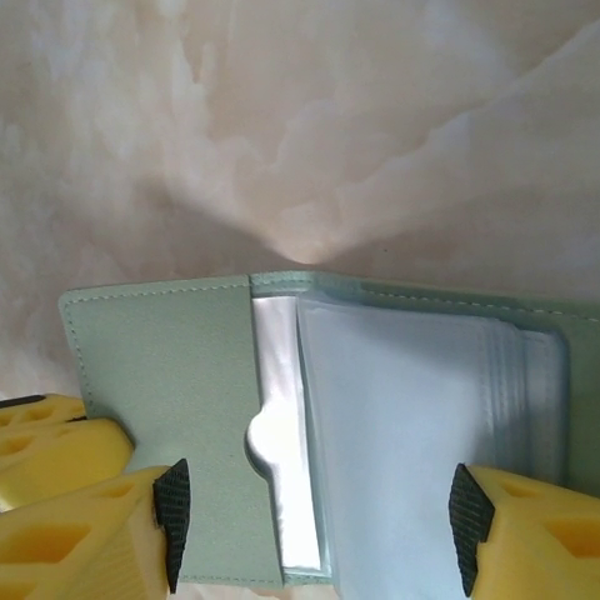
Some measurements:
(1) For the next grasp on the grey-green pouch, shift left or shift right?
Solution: left
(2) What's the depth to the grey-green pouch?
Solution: approx. 14.7 centimetres
